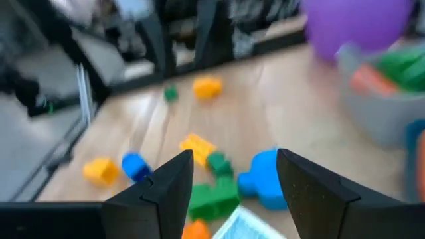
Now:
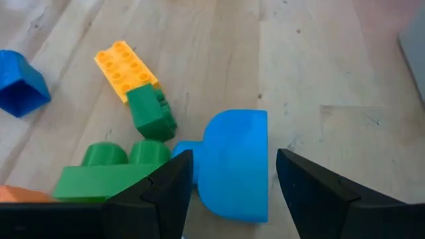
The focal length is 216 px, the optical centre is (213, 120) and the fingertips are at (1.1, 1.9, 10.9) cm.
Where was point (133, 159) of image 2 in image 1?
[218, 186]
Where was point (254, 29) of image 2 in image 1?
[261, 113]
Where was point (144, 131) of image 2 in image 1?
[218, 173]
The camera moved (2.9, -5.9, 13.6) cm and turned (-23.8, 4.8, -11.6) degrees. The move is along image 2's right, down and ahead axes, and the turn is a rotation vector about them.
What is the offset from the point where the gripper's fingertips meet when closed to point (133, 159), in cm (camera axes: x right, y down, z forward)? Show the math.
Same point in image 1: (218, 186)
Lens distortion: small
Corrected for the turn = (218, 186) rotated by (23.8, -4.8, 11.6) degrees = (196, 93)
Parallax in y = 93 - 159 = -66 px
Pixels from centre = 93 - 120 = -27 px
Depth = (focal length × move down - pixels from centre × move ahead) / parallax = (216 × (-5.9) - (-27) × 13.6) / (-66) = (-1274.4 - (-367.2)) / (-66) = -907.2 / (-66) = 13.7 cm
Right of the camera = (x - centre x) × depth / focal length = (133 - 213) × 13.7 / 216 = -5.1 cm
Down from the camera = (y - centre y) × depth / focal length = (159 - 120) × 13.7 / 216 = 2.5 cm
Offset = (right, down, depth) - fingertips = (-5.1, 2.5, 13.7) - (1.1, 1.9, 10.9) = (-6.2, 0.6, 2.8) cm
If I closed now, would that point be between the fingertips? no
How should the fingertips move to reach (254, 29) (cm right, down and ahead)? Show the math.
Same point in image 1: (261, 113)
Lens distortion: small
Corrected for the turn = (261, 113) rotated by (23.8, -4.8, 11.6) degrees = (256, 27)
Parallax in x = 256 - 254 = 2 px, too small to triangulate
Estimated depth ≈ 21.0 cm
Right of the camera = (x - centre x) × depth / focal length = (254 - 213) × 21.0 / 216 = 4.0 cm
Down from the camera = (y - centre y) × depth / focal length = (29 - 120) × 21.0 / 216 = -8.8 cm
Offset = (right, down, depth) - fingertips = (4.0, -8.8, 21.0) - (1.1, 1.9, 10.9) = (2.9, -10.7, 10.1) cm
If I closed now, would that point be between the fingertips? no
